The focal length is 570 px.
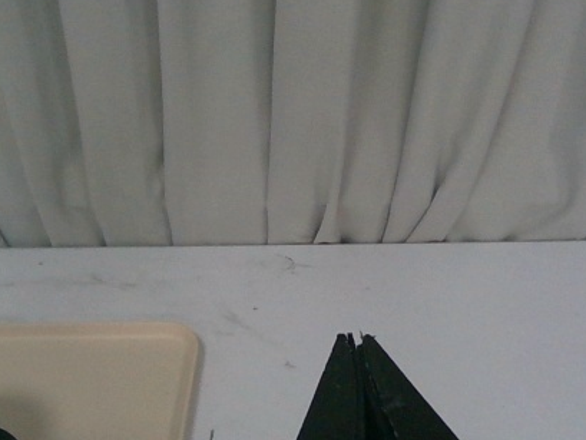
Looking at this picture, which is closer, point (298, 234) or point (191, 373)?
point (191, 373)

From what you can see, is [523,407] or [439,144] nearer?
[523,407]

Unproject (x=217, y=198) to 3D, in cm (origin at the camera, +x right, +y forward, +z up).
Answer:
(-7.9, 58.9, 2.2)

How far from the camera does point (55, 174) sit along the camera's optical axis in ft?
1.83

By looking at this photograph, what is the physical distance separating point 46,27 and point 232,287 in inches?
11.40

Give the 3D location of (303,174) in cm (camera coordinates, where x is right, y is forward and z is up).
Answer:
(1.0, 56.5, 4.5)

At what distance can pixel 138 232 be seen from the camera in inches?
24.34

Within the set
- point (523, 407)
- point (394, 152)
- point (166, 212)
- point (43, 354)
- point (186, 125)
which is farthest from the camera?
point (166, 212)

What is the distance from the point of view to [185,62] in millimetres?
485

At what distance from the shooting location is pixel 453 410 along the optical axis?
44.2cm

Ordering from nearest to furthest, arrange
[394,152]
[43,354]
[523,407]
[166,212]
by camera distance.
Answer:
[523,407] < [43,354] < [394,152] < [166,212]

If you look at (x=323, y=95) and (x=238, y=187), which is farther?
(x=238, y=187)

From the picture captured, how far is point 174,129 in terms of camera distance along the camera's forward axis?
52.5cm

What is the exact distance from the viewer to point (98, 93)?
498 millimetres

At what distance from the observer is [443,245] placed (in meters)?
0.64

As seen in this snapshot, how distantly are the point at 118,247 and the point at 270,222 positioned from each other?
173mm

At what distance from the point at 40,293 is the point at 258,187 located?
0.24 m

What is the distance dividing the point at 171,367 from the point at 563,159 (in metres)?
0.43

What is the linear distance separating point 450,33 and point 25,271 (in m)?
0.48

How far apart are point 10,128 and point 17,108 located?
40 mm

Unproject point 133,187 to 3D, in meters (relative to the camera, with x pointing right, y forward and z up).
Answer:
(-0.160, 0.571, 0.033)

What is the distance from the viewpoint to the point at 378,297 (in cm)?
56.0

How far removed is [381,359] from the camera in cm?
9.0
